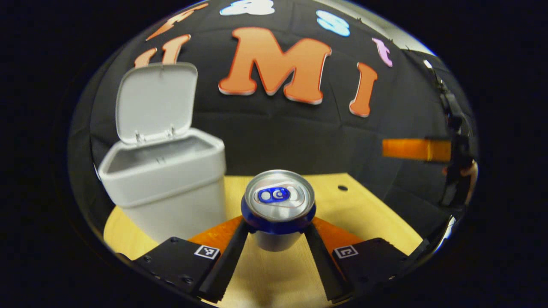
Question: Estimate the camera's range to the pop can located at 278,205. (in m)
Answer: Roughly 0.095 meters.

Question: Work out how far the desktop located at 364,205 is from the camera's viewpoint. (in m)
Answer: Roughly 0.499 meters.

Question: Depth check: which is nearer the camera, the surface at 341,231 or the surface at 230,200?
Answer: The surface at 341,231.

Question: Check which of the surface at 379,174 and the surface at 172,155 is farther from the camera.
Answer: The surface at 379,174.

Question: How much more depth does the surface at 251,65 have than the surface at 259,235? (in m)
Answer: Roughly 0.253 meters.

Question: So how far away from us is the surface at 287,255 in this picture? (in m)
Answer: Roughly 0.279 meters.

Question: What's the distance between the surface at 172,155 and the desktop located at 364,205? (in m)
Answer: Roughly 0.771 meters.

